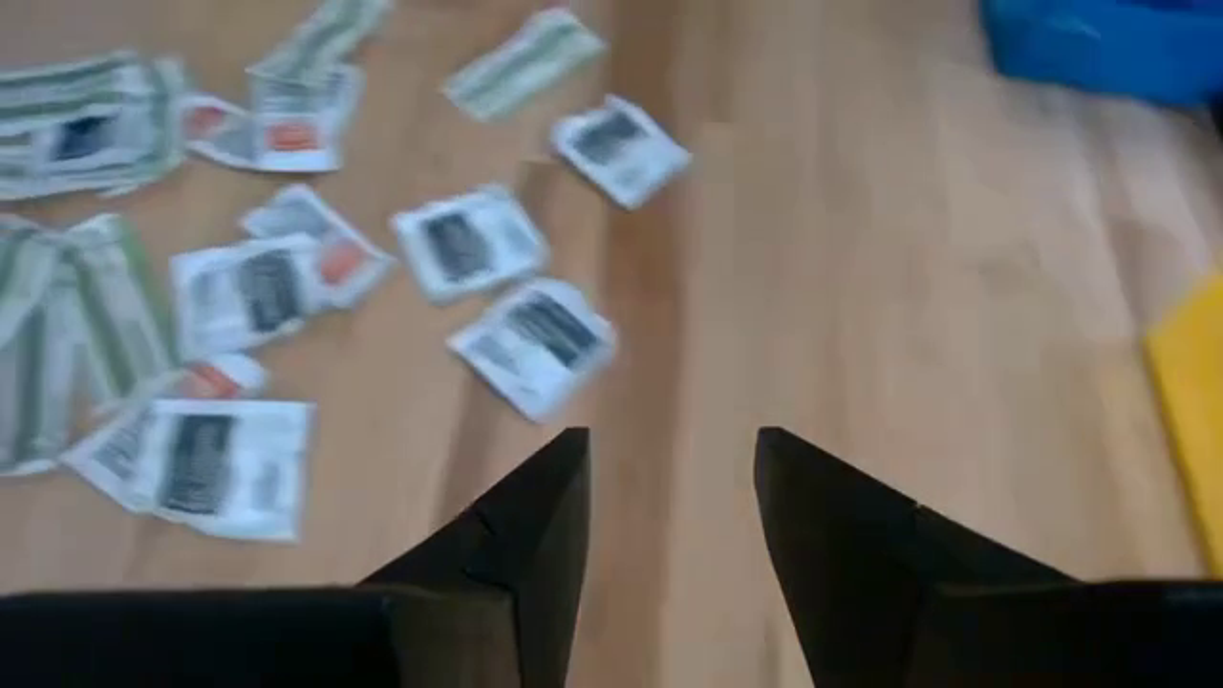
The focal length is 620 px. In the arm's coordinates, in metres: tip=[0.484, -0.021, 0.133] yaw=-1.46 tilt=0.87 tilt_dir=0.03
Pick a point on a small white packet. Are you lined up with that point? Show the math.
Small white packet: pixel (537, 344)
Where the gripper would land, going straight down: (613, 573)
Offset right in the image ≈ -0.033 m
Offset up in the image ≈ 0.089 m
Image right, in the arm's axes = (cos(yaw), sin(yaw)) = (cos(-1.46), sin(-1.46)) = (0.111, -0.994)
Image up, in the arm's axes = (-sin(yaw), cos(yaw)) = (0.994, 0.111)
Move = offset right × image right + offset up × image up = -0.033 × (0.111, -0.994) + 0.089 × (0.994, 0.111) = (0.085, 0.043) m
Target = tip + move = (0.484, -0.021) + (0.085, 0.043) = (0.569, 0.022) m
Distance to move = √(0.085² + 0.043²) = 0.095 m
Lined up (within 0.02 m)? 0.095 ≥ 0.02, so no
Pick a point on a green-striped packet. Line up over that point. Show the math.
Green-striped packet: pixel (121, 308)
Where the gripper would land, going straight down: (613, 573)
Offset right in the image ≈ -0.199 m
Offset up in the image ≈ 0.095 m
Image right, in the arm's axes = (cos(yaw), sin(yaw)) = (cos(-1.46), sin(-1.46)) = (0.111, -0.994)
Image up, in the arm's axes = (-sin(yaw), cos(yaw)) = (0.994, 0.111)
Move = offset right × image right + offset up × image up = -0.199 × (0.111, -0.994) + 0.095 × (0.994, 0.111) = (0.072, 0.208) m
Target = tip + move = (0.484, -0.021) + (0.072, 0.208) = (0.556, 0.187) m
Distance to move = √(0.072² + 0.208²) = 0.220 m
Lined up already (within 0.02 m)? 0.220 ≥ 0.02, so no
